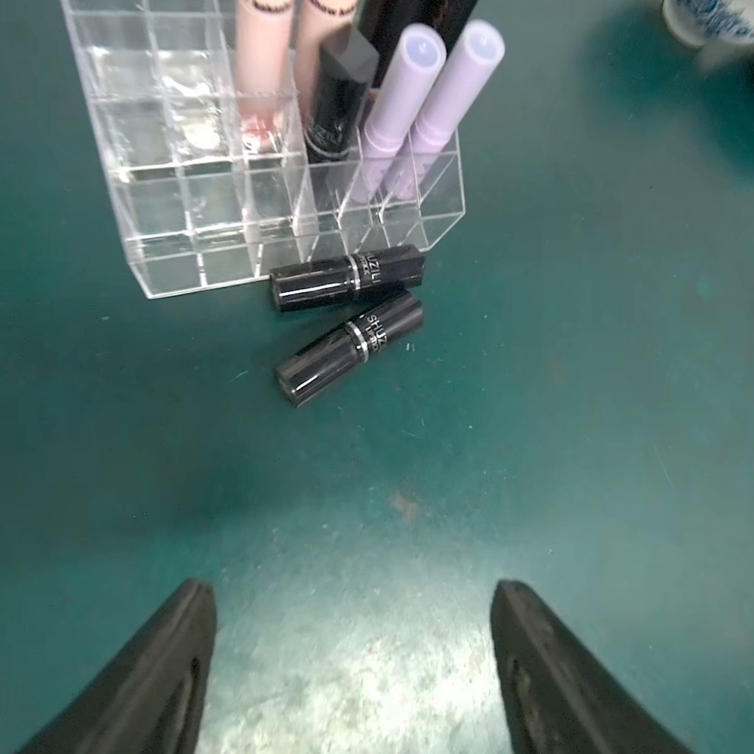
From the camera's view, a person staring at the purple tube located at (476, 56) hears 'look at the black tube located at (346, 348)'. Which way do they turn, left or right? left
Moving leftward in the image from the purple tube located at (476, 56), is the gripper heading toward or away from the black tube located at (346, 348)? toward
